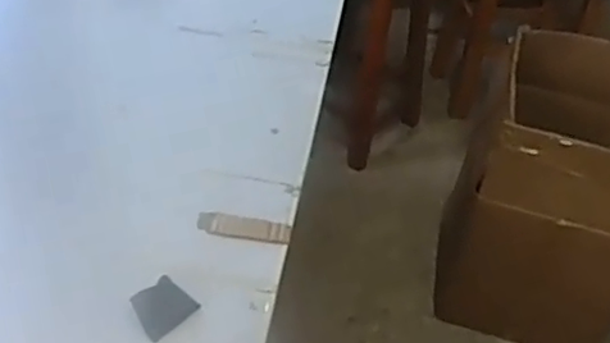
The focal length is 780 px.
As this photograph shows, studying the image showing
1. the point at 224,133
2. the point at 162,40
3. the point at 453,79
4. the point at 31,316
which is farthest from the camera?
the point at 453,79

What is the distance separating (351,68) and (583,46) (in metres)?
0.557

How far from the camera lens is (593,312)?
150.2cm

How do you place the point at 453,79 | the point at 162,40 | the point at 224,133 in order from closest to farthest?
the point at 224,133 < the point at 162,40 < the point at 453,79

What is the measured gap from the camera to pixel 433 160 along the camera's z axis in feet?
6.639

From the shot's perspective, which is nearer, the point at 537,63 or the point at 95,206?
the point at 95,206

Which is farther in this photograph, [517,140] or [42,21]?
[517,140]

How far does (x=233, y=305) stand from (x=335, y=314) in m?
1.063

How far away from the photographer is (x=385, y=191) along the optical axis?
198.8 cm

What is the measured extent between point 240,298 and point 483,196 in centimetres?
87.9

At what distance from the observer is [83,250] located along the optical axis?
2.012 ft

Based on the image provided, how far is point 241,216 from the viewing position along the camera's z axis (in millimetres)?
666

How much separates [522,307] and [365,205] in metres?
0.536

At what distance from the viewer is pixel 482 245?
1.470 metres

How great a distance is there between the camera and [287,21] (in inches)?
36.28

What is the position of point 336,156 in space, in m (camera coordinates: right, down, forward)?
(0.079, -0.037, 1.965)

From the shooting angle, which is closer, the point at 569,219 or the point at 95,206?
the point at 95,206

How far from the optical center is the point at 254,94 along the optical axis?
2.653ft

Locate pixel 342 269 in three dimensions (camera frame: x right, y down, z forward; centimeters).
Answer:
(8.5, 22.1, 177.3)

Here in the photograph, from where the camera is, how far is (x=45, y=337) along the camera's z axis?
0.554 metres

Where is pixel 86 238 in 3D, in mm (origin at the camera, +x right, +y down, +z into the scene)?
(-175, 54, 621)

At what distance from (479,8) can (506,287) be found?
832 millimetres

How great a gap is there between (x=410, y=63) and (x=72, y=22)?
1245 mm
